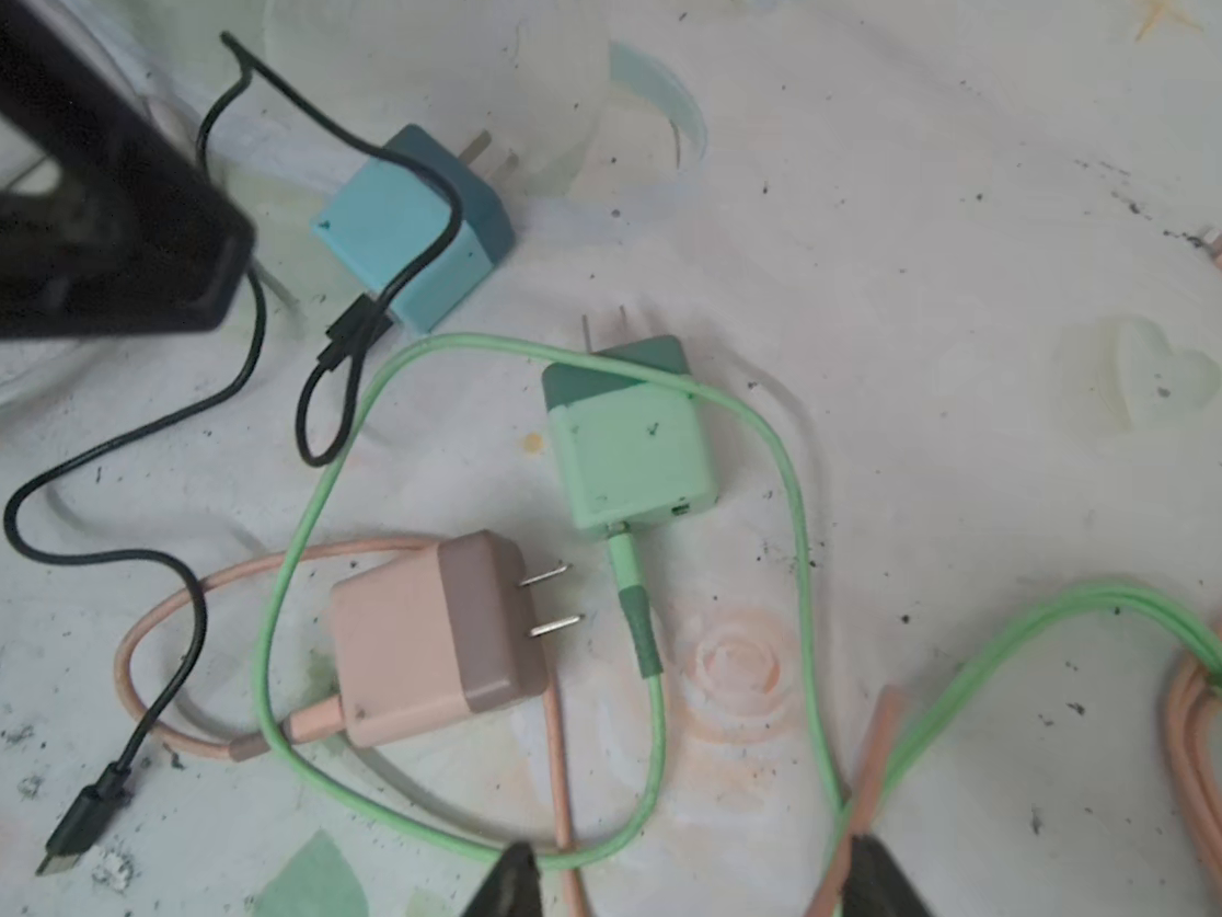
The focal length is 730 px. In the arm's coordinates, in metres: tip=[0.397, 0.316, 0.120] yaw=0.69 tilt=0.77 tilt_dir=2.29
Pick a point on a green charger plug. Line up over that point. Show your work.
Green charger plug: at (627, 433)
Going straight down, the gripper lands at: (694, 788)
Error right in the image ≈ -0.017 m
Error up in the image ≈ 0.086 m
Image right, in the arm's axes = (cos(yaw), sin(yaw)) = (cos(0.69), sin(0.69)) = (0.771, 0.637)
Image up, in the arm's axes = (-sin(yaw), cos(yaw)) = (-0.637, 0.771)
Move = error right * image right + error up * image up = -0.017 * (0.771, 0.637) + 0.086 * (-0.637, 0.771) = (-0.068, 0.055) m
New position = tip + move = (0.397, 0.316) + (-0.068, 0.055) = (0.329, 0.371) m
Distance to move = sqrt((-0.068)^2 + 0.055^2) = 0.087 m
Lined up already (within 0.02 m)? 0.087 >= 0.02, so no
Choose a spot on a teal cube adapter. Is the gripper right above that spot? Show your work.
Teal cube adapter: at (379, 222)
Going straight down, the gripper lands at: (694, 788)
Error right in the image ≈ -0.092 m
Error up in the image ≈ 0.148 m
Image right, in the arm's axes = (cos(yaw), sin(yaw)) = (cos(0.69), sin(0.69)) = (0.771, 0.637)
Image up, in the arm's axes = (-sin(yaw), cos(yaw)) = (-0.637, 0.771)
Move = error right * image right + error up * image up = -0.092 * (0.771, 0.637) + 0.148 * (-0.637, 0.771) = (-0.165, 0.056) m
New position = tip + move = (0.397, 0.316) + (-0.165, 0.056) = (0.232, 0.372) m
Distance to move = sqrt((-0.165)^2 + 0.056^2) = 0.174 m
Lined up (within 0.02 m)? 0.174 >= 0.02, so no
